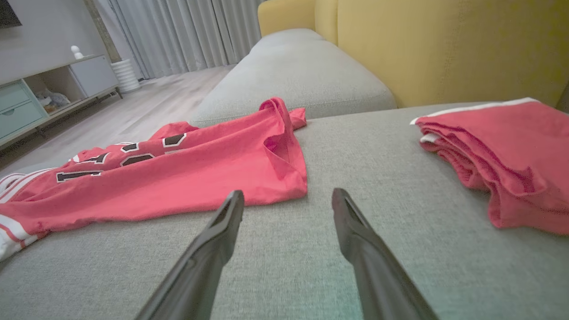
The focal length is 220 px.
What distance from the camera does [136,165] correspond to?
24.8cm

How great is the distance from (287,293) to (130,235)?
153 millimetres

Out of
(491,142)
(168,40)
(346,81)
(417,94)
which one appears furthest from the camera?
(168,40)

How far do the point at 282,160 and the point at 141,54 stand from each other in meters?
4.118

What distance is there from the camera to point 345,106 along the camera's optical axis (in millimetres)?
554

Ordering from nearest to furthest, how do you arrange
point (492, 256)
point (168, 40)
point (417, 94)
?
1. point (492, 256)
2. point (417, 94)
3. point (168, 40)

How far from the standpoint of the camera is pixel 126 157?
26.8 centimetres

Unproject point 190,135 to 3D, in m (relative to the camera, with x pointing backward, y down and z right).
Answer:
(-0.288, -0.031, -0.121)

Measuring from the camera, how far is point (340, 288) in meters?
0.132

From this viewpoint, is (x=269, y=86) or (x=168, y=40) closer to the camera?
(x=269, y=86)

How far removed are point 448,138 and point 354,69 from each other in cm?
57.6

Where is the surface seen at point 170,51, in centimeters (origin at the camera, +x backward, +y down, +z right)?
(-338.1, -159.3, -167.6)

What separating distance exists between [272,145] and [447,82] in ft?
1.429

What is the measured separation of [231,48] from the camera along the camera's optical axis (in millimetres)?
3384

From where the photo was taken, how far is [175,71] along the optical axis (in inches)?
138.57

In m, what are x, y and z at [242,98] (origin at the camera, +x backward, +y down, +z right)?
(-0.613, -0.164, -0.113)

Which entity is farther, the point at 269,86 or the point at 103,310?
the point at 269,86

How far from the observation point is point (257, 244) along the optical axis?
0.165 metres

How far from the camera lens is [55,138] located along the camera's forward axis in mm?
1798

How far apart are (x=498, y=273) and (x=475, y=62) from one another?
0.462m

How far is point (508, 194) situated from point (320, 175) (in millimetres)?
139

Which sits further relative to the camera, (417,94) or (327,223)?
(417,94)

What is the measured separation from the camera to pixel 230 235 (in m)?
0.085
